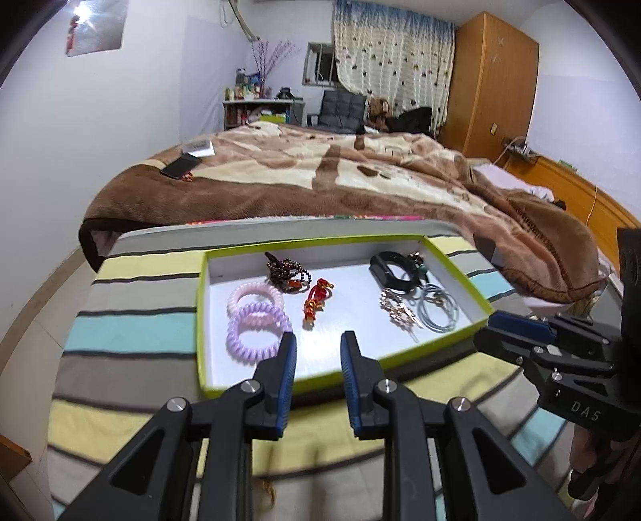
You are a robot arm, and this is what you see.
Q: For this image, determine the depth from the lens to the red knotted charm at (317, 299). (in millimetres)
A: Depth: 232 millimetres.
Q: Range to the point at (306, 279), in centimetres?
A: It's 25.8 centimetres away.
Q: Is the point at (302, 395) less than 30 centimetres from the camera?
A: Yes
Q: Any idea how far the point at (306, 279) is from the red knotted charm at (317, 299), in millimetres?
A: 33 millimetres
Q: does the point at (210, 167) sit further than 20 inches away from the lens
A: Yes
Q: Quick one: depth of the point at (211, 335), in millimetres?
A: Around 194 millimetres.
